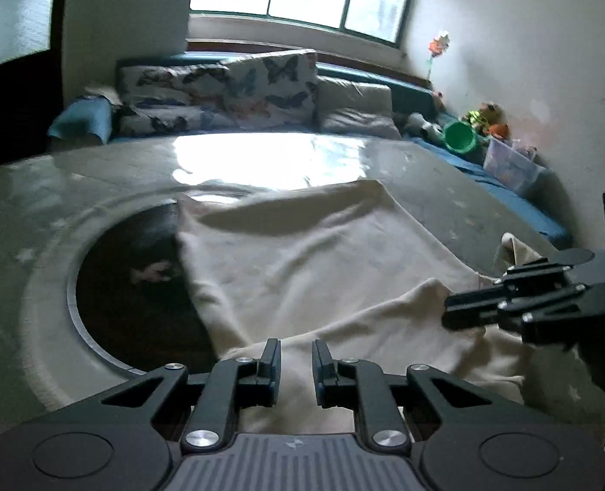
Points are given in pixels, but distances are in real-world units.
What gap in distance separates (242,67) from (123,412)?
6.051ft

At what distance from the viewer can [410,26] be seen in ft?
8.06

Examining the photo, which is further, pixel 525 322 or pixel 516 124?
pixel 516 124

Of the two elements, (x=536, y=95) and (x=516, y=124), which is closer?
(x=536, y=95)

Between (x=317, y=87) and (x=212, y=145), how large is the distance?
1527 mm

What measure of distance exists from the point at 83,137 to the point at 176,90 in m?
0.68

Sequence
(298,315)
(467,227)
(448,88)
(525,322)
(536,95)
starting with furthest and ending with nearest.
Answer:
1. (448,88)
2. (536,95)
3. (467,227)
4. (298,315)
5. (525,322)

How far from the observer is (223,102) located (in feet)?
5.17

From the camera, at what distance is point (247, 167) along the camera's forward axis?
1.514 ft

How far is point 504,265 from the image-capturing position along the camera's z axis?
0.38 m

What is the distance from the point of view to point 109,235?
0.29 m

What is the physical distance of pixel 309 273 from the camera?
0.29 meters

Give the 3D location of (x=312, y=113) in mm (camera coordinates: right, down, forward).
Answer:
(62, -799, 1833)

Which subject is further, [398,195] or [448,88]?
[448,88]

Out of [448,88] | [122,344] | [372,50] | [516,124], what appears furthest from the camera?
[372,50]

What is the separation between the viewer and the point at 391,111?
2013 mm

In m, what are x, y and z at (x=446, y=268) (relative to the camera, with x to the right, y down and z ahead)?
(0.158, 0.023, 0.330)

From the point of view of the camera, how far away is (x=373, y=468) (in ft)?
0.16

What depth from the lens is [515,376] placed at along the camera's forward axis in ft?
0.69

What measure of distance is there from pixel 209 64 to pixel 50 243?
1.69 m

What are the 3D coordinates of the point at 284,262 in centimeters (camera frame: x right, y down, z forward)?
(-1.7, 1.6, 30.2)

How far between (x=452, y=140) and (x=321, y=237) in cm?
207.7

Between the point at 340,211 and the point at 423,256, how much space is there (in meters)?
0.11
